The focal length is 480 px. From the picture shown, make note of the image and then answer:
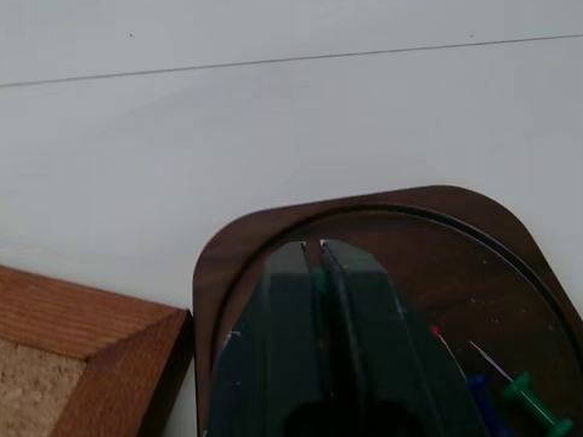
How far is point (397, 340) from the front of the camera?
6.6 centimetres

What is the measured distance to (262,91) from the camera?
20.1 cm

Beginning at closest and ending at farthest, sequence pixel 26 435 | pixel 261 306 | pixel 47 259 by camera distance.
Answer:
pixel 261 306
pixel 26 435
pixel 47 259

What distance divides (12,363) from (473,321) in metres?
0.12

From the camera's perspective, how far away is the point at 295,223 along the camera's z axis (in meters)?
0.15

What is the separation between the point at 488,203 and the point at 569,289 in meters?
0.03

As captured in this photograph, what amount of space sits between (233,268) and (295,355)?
77mm

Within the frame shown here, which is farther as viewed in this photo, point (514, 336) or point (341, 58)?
point (341, 58)

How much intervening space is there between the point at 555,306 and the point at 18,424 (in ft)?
0.46

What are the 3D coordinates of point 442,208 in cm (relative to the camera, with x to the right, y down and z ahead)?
(4.9, -0.3, 15.7)

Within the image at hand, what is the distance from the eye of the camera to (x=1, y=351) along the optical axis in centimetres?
11.9

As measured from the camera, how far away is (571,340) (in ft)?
0.42

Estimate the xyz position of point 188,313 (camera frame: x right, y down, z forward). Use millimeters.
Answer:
(-28, 26, 128)

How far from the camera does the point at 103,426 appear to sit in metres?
0.11

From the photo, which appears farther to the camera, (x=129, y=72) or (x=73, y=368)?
(x=129, y=72)

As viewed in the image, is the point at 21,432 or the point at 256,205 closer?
the point at 21,432

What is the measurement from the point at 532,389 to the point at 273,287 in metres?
0.08

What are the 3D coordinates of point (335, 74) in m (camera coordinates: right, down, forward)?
(0.019, -0.062, 0.208)

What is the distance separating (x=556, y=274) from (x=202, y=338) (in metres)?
0.11

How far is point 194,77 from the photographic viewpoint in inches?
8.18

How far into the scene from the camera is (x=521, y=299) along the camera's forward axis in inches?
5.35

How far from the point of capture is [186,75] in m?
0.21

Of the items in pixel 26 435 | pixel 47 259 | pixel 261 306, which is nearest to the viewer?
pixel 261 306
